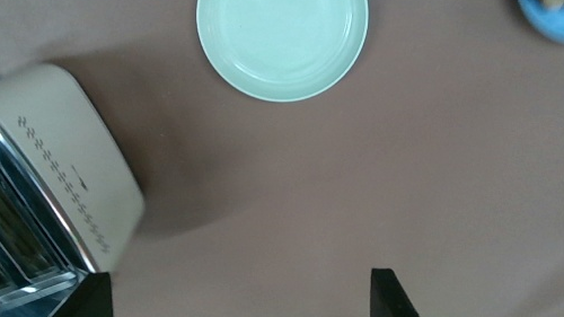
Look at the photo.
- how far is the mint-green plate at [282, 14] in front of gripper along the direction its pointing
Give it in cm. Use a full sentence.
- The approach depth from the fingertips to the mint-green plate at [282, 14] is about 37.1 centimetres.
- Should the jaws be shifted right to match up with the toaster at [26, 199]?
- No.
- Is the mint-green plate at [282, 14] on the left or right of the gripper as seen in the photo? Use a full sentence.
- Horizontally, the mint-green plate at [282, 14] is offset from the gripper to the right.
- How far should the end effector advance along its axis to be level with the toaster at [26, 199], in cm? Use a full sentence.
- The forward distance from the fingertips along the approach axis to the toaster at [26, 199] is 24.3 centimetres.
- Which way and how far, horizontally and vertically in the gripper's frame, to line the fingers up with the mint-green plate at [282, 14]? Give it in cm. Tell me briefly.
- Move the gripper 2.2 centimetres right and 15.0 centimetres up.
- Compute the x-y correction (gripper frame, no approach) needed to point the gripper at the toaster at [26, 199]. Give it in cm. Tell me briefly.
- Go 22.2 centimetres left and 3.9 centimetres down.
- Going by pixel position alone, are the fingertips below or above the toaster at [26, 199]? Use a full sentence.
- The fingertips appear below the toaster at [26, 199] in the picture.
